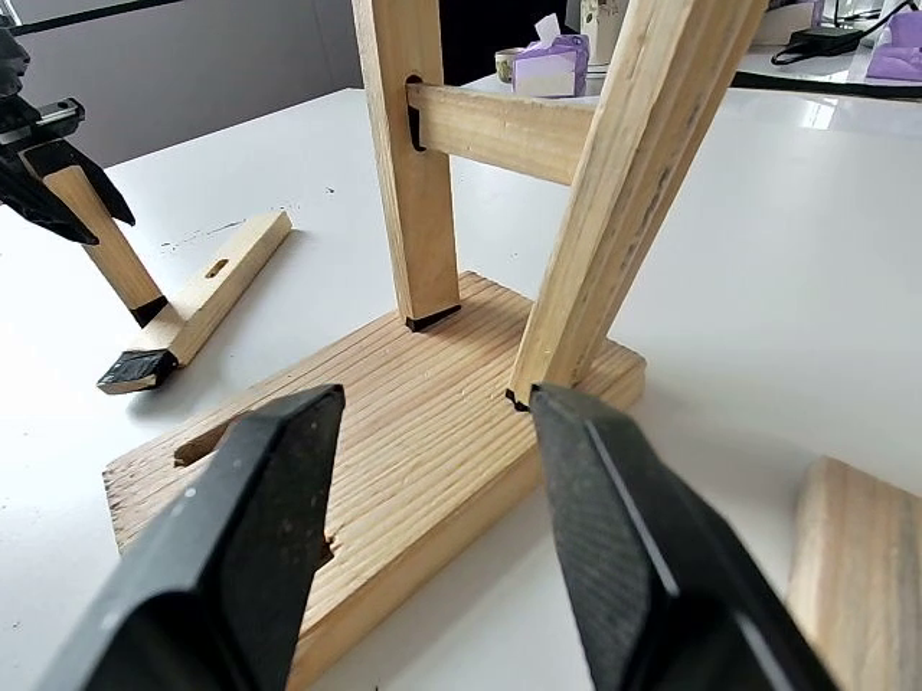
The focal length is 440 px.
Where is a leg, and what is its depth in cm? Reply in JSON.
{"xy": [398, 29], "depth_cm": 17.6}
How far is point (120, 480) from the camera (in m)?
0.189
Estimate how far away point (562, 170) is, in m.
0.147
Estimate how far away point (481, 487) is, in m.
0.164
